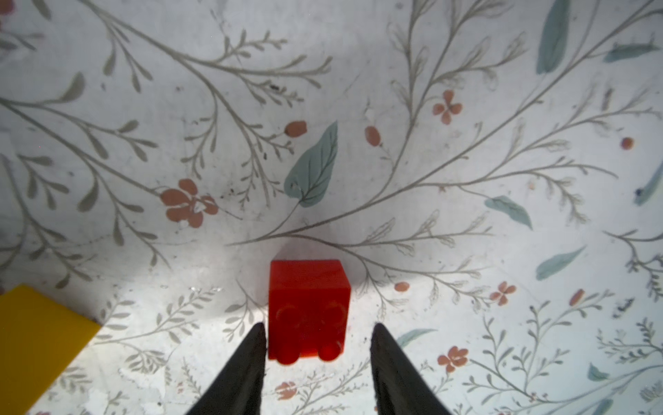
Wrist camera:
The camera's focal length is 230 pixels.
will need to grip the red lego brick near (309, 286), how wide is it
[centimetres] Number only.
3
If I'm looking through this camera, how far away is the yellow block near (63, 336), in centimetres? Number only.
9
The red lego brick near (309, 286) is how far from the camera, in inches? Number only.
3
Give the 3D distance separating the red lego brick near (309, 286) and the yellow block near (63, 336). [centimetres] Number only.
10
